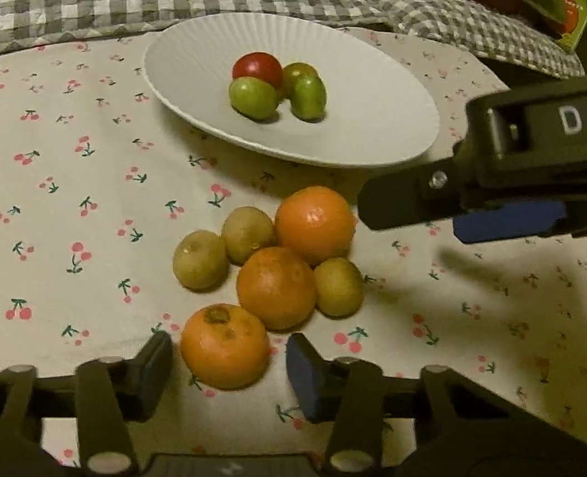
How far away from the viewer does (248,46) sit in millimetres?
320

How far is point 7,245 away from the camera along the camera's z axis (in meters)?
0.178

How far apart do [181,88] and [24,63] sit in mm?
170

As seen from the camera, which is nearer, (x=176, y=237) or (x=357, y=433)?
(x=357, y=433)

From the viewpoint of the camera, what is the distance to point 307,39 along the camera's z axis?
13.30 inches

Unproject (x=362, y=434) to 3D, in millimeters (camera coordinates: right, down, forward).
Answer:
(14, 37, 72)

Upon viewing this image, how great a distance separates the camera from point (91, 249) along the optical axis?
0.189m

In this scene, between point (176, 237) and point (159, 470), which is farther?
point (176, 237)

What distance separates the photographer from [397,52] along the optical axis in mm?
426

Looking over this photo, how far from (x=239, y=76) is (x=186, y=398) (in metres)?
0.220

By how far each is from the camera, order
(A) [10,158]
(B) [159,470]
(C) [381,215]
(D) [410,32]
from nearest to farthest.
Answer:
(B) [159,470] → (C) [381,215] → (A) [10,158] → (D) [410,32]

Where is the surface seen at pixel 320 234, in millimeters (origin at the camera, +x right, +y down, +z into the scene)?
(13, -2, 197)

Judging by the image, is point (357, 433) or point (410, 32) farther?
point (410, 32)

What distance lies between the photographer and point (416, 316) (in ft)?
0.691

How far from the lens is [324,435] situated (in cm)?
16.1

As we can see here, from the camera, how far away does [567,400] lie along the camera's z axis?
0.645ft

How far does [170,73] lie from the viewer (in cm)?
25.4

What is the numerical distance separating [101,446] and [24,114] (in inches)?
10.68

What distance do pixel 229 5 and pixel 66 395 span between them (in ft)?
1.289

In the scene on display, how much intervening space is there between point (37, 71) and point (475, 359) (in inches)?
15.03

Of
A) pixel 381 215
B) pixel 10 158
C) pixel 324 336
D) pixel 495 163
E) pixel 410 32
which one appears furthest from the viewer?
pixel 410 32

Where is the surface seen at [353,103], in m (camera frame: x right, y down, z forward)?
(0.049, -0.106, 0.315)

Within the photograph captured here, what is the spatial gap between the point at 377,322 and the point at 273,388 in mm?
65
